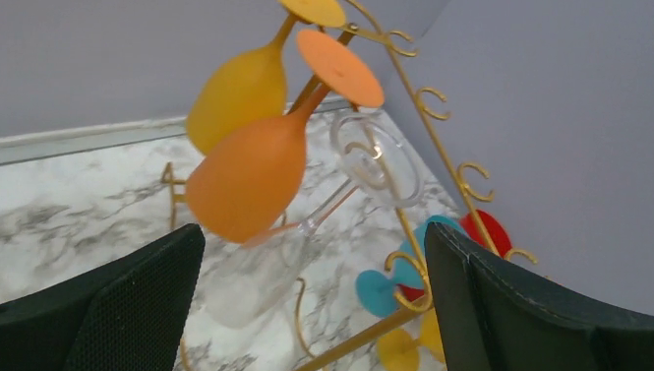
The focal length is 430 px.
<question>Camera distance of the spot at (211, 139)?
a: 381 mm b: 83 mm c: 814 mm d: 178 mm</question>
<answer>a</answer>
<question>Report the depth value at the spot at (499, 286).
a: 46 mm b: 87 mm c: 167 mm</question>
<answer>b</answer>
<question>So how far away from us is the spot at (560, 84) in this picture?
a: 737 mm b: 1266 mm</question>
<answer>a</answer>
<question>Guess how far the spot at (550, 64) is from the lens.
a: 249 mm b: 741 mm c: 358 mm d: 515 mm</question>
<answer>b</answer>
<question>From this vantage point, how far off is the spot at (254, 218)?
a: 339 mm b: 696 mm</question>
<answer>a</answer>
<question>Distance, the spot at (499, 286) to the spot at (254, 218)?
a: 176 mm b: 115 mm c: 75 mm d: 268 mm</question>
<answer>d</answer>
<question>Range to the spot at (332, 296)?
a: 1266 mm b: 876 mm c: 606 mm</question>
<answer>c</answer>
